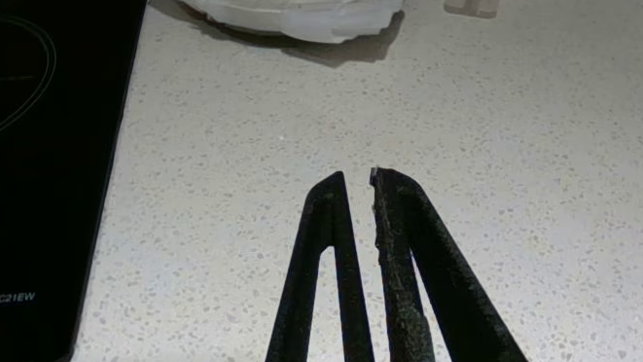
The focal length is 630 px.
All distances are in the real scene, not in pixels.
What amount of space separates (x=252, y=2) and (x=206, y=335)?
279 mm

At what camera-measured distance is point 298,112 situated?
459 millimetres

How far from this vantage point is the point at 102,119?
1.497 ft

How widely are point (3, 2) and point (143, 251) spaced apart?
330 millimetres

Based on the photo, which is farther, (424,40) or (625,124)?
(424,40)

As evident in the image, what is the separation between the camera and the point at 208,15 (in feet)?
1.662

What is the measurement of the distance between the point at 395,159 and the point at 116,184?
7.38 inches

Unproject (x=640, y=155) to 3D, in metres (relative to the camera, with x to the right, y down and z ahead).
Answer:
(0.213, -0.017, 0.419)

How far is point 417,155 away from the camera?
42.6cm

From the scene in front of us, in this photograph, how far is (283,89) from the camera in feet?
1.566

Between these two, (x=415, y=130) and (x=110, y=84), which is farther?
(x=110, y=84)

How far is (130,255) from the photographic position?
0.375m

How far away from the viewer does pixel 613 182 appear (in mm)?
403

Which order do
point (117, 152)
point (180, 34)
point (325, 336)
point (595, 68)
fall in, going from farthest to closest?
point (180, 34) > point (595, 68) > point (117, 152) > point (325, 336)

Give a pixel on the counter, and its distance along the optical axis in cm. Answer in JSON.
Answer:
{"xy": [619, 225], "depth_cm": 38.0}

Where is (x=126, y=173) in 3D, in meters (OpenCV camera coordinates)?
(-0.132, -0.004, 0.422)

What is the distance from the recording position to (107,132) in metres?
0.446

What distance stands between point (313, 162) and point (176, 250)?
0.110 meters
